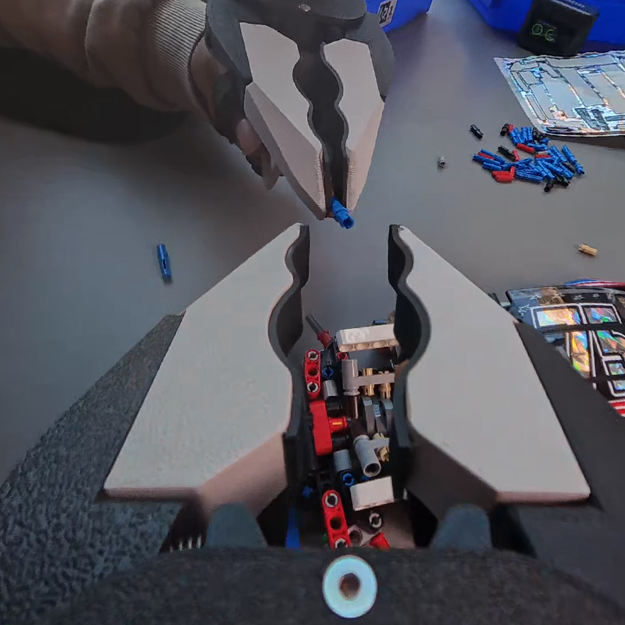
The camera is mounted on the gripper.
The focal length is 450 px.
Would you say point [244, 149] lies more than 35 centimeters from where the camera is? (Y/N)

N.

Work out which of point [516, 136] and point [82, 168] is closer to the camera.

Point [82, 168].

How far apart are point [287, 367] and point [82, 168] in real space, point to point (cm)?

About 29.4 centimeters.

